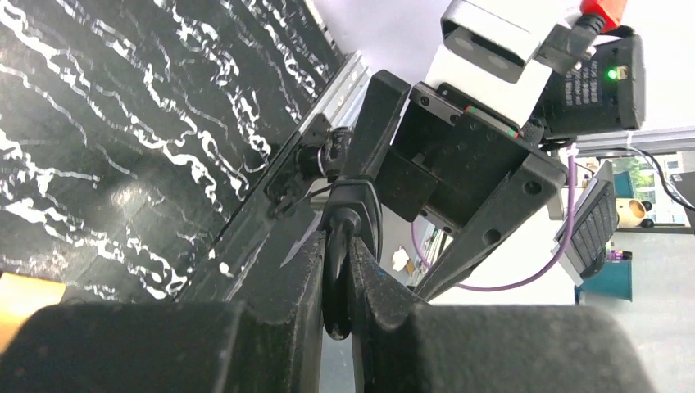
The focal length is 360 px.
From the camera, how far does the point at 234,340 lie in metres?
0.036

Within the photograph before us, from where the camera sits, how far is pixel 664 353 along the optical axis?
1.959m

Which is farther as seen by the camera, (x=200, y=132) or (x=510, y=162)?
(x=200, y=132)

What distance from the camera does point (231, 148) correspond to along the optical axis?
0.512 metres

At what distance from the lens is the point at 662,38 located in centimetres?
50.6

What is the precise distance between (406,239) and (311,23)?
53.5cm

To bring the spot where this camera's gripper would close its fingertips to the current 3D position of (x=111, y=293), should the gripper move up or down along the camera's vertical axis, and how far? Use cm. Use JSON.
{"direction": "down", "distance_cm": 8.6}

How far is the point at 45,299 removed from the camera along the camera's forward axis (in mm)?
330

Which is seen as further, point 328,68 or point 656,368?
point 656,368

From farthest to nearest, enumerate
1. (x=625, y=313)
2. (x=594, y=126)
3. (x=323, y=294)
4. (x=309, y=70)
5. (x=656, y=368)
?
(x=625, y=313), (x=656, y=368), (x=309, y=70), (x=594, y=126), (x=323, y=294)

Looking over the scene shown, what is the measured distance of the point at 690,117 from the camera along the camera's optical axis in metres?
0.572

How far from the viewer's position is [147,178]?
42.0cm

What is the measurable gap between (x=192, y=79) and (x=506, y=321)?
20.12 inches

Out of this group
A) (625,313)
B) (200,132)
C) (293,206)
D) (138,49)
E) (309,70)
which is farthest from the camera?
(625,313)

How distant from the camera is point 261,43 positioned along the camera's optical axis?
55.5 cm

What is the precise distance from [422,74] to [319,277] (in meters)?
0.703

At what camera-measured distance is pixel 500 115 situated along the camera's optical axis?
18.8 centimetres

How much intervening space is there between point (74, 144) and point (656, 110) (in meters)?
0.842

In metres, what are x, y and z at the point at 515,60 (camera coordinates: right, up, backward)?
(0.073, 0.059, -0.147)

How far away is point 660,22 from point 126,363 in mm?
710

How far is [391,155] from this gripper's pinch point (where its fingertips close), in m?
0.099

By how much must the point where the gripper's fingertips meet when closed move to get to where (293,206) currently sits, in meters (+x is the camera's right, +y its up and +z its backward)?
(-0.077, 0.006, -0.450)

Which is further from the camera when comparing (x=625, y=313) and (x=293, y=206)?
(x=625, y=313)

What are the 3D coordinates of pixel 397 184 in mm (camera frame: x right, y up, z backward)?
(38, 10, -241)

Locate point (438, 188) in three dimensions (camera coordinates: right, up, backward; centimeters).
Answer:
(6.1, 0.7, -22.3)

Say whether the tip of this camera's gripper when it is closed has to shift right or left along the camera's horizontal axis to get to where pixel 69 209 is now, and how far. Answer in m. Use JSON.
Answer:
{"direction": "left", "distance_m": 0.277}

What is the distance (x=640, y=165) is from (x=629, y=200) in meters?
0.488
